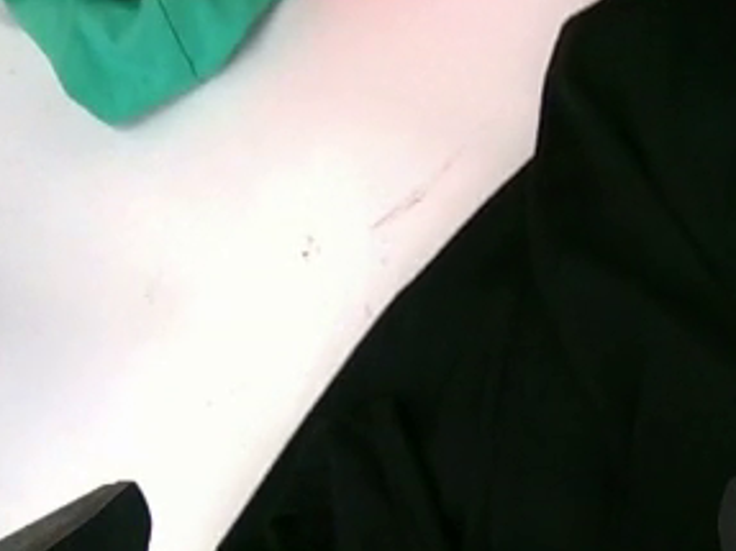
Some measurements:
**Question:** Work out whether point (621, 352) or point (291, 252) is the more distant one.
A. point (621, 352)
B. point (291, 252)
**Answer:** B. point (291, 252)

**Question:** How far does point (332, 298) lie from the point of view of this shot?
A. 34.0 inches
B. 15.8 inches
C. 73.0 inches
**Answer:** B. 15.8 inches

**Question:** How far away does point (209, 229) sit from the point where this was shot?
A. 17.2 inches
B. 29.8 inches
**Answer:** A. 17.2 inches

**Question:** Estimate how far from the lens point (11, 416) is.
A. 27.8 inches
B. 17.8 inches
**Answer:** B. 17.8 inches

